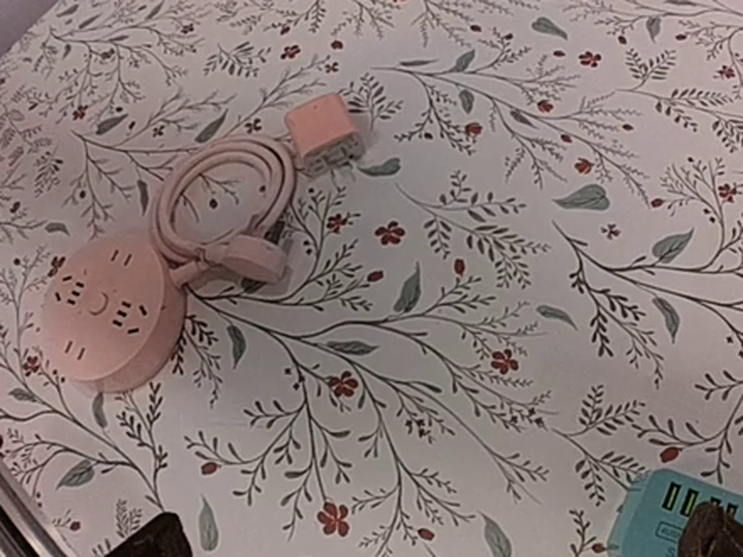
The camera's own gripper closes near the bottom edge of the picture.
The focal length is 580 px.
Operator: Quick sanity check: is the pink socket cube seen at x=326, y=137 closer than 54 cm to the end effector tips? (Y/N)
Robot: Y
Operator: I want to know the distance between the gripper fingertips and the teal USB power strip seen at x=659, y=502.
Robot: Around 18.3 cm
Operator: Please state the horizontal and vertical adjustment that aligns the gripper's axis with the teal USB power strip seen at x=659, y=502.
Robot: Right: 10.5 cm / down: 11.3 cm
